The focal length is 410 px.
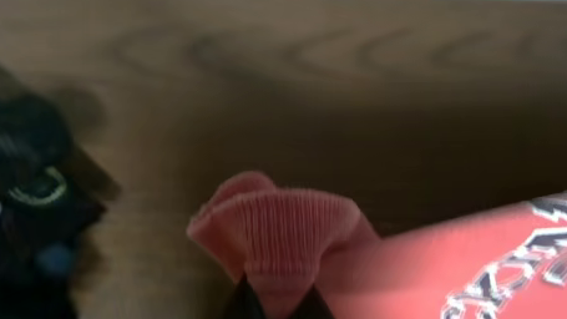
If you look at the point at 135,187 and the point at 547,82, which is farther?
the point at 547,82

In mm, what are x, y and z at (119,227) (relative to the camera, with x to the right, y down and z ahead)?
(-154, 64, 378)

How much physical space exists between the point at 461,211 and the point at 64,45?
0.47 meters

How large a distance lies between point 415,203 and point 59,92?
1.293 feet

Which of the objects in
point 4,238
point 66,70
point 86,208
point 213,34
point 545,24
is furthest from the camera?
point 545,24

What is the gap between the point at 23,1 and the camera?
43.3 centimetres

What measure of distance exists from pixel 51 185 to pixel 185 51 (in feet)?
0.70

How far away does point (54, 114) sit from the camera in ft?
0.97

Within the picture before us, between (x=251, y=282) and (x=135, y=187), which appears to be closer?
(x=251, y=282)

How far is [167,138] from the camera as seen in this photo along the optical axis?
0.41 meters

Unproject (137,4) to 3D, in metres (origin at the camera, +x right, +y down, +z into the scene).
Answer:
(-0.170, -0.181, 0.461)

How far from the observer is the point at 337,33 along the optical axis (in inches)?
19.74

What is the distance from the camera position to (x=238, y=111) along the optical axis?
0.44 meters

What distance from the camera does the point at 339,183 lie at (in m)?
0.43

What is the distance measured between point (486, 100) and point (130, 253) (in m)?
0.45

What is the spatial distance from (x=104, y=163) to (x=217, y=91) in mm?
139

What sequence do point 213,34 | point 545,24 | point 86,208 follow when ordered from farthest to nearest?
point 545,24 → point 213,34 → point 86,208

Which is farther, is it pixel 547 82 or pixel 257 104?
pixel 547 82

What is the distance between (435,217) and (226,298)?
0.24 metres

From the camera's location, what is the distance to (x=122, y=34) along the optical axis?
1.458ft

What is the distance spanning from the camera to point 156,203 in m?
0.39

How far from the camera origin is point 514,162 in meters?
0.49

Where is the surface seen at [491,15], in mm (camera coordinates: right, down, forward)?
(293, -203, 565)
